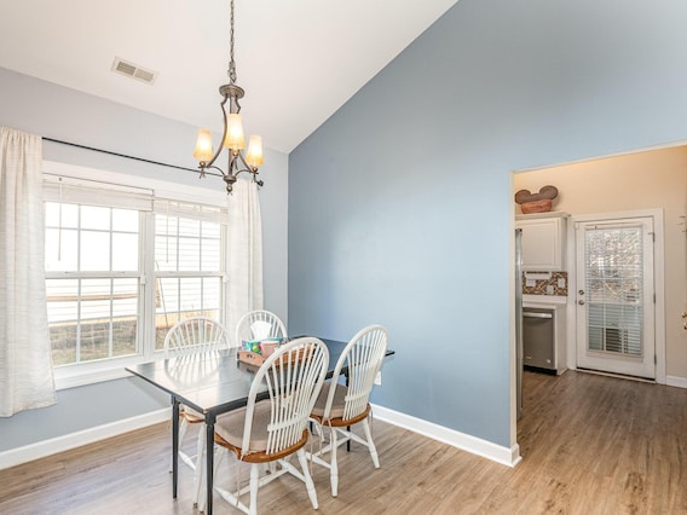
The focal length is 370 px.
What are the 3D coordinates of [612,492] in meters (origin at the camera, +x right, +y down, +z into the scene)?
(1.63, 1.43, 2.32)

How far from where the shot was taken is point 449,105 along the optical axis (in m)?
3.01

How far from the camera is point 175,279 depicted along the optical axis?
11.2ft

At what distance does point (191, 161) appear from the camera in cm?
342

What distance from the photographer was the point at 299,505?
6.92 ft

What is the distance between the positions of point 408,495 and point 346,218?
7.83 feet

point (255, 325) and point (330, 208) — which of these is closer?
point (255, 325)

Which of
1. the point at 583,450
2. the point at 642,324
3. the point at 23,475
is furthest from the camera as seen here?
the point at 642,324

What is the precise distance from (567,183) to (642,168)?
77 centimetres

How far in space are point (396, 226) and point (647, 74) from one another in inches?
73.6

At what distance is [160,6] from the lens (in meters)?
2.34

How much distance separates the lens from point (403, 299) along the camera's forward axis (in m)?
3.27

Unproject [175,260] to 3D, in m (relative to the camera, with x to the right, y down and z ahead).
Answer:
(-1.58, 0.03, 3.41)

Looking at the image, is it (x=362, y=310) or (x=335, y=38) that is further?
(x=362, y=310)

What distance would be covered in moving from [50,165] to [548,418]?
4.59m

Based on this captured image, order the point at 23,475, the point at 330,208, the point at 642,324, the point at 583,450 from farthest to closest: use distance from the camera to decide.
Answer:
the point at 642,324 > the point at 330,208 > the point at 583,450 > the point at 23,475

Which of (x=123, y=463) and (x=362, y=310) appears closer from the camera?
(x=123, y=463)

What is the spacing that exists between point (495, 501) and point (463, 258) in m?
1.59

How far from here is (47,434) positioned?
2550 mm

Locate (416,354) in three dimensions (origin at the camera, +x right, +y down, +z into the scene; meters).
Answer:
(0.61, 0.82, 3.17)

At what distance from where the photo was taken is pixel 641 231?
4615 mm

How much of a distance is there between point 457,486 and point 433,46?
10.8 ft

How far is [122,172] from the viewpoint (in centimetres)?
295
